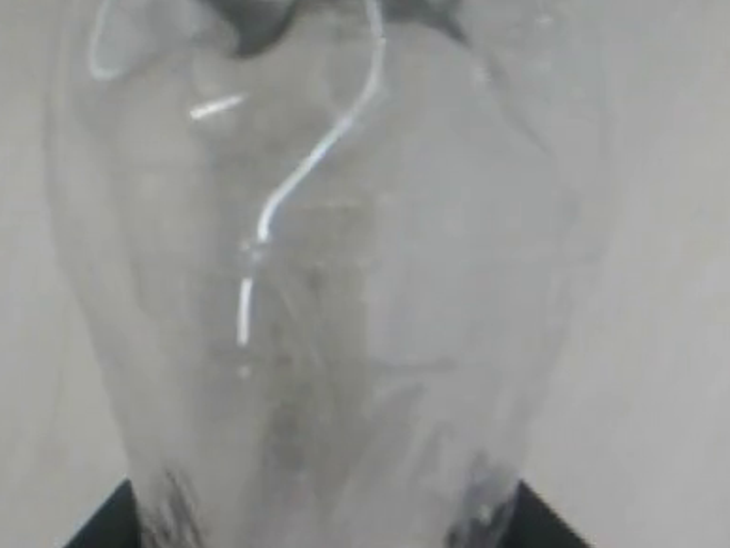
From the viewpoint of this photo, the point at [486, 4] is 5.9 inches away.
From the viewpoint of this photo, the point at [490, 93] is 6.0 inches away.
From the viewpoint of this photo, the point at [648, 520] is 7.5 inches away.
